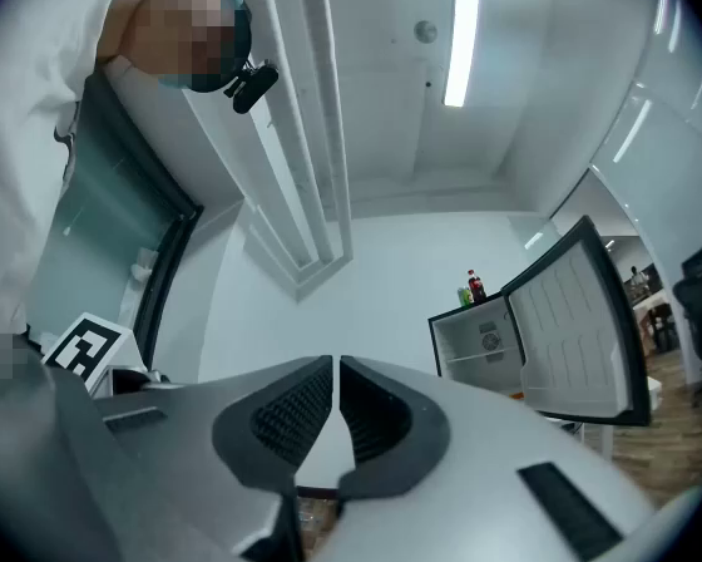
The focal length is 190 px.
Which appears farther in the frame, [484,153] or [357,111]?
[484,153]

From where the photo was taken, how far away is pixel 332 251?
5.478ft

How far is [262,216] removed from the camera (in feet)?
3.432

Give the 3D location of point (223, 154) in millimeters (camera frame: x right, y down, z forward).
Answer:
(-529, -519, 589)

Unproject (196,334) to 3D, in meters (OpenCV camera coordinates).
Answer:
(-0.499, 0.184, 0.499)

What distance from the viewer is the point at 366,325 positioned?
57.66 inches

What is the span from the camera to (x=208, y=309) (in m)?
0.535

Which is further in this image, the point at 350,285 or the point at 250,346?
the point at 350,285

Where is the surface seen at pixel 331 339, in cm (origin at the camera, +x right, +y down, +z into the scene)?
(-14.8, 45.6, 144.3)

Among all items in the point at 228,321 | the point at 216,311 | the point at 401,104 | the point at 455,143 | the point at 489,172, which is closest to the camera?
the point at 216,311

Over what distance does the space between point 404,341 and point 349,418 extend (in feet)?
4.580

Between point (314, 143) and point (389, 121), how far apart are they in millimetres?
881

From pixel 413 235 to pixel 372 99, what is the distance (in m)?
1.456

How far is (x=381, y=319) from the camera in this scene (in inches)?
58.10

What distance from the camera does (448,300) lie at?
148.5 cm

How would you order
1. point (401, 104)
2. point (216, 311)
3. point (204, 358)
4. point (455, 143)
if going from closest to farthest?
point (204, 358)
point (216, 311)
point (401, 104)
point (455, 143)

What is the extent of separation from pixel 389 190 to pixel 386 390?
2.568 metres

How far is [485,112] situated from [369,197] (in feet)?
5.956

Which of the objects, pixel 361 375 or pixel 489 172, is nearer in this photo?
pixel 361 375

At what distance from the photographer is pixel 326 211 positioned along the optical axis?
2210 millimetres

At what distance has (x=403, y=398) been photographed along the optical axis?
0.065 metres

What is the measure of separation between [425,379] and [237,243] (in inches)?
33.61

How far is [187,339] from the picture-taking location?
0.491 meters
